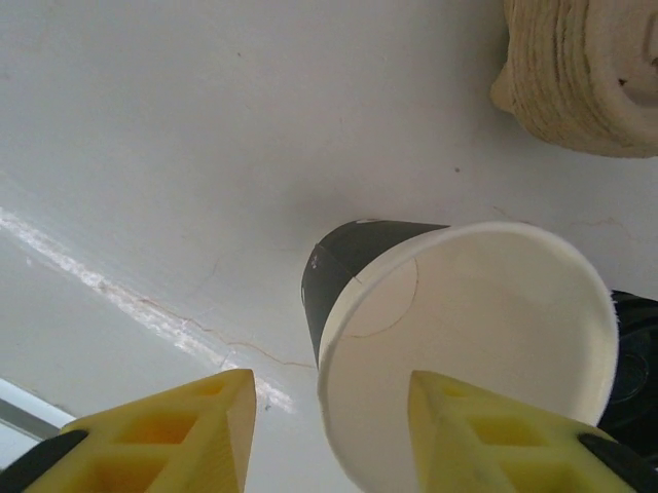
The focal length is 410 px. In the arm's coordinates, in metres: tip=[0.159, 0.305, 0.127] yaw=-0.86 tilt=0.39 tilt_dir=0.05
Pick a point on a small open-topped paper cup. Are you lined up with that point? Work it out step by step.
Small open-topped paper cup: pixel (491, 305)
Where the gripper would land: (276, 278)
Gap right in the picture ≈ 0.072 m
Gap up in the picture ≈ 0.003 m
Picture right, in the arm's axes = (cos(yaw), sin(yaw)) = (cos(-0.86), sin(-0.86)) = (0.652, -0.758)
Picture up, in the arm's axes = (-sin(yaw), cos(yaw)) = (0.758, 0.652)
Move = gap right × picture right + gap up × picture up = 0.072 × (0.652, -0.758) + 0.003 × (0.758, 0.652) = (0.049, -0.053) m
Target = tip + move = (0.159, 0.305) + (0.049, -0.053) = (0.208, 0.252) m
Length of the move = √(0.049² + (-0.053)²) = 0.072 m
Lined up (within 0.02 m)? 0.072 ≥ 0.02, so no
